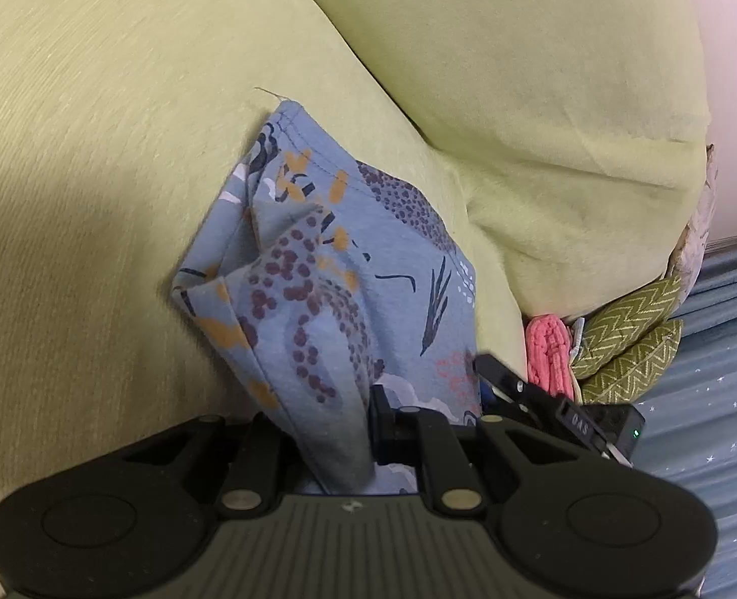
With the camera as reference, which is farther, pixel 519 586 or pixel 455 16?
pixel 455 16

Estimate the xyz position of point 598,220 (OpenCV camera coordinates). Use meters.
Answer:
(0.384, -0.132, 0.530)

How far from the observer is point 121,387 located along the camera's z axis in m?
0.09

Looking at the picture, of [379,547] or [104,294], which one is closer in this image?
[379,547]

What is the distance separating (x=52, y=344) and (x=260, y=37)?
20.7 centimetres

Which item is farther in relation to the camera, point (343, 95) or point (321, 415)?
point (343, 95)

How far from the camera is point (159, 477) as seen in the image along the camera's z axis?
0.06 metres

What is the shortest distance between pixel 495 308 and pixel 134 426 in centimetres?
54.7

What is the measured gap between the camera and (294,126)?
0.16 meters

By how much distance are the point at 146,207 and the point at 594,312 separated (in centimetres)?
94.2

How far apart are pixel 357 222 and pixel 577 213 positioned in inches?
19.91

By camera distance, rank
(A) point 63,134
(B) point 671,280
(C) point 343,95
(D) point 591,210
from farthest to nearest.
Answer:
(B) point 671,280
(D) point 591,210
(C) point 343,95
(A) point 63,134

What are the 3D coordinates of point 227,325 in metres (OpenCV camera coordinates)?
(-0.035, 0.006, 0.089)

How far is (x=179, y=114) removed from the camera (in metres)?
0.12

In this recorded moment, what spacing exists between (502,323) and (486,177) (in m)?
0.23

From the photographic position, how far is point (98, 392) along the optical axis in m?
0.08

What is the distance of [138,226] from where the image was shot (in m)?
0.10

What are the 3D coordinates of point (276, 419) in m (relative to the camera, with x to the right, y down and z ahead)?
(-0.023, 0.030, 0.088)

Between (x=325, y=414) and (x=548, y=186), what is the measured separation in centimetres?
54.3

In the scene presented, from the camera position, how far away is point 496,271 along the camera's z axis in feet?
2.06

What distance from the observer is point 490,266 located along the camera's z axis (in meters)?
0.59

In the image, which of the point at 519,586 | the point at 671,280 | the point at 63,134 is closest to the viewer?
the point at 519,586

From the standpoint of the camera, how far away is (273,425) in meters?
0.09
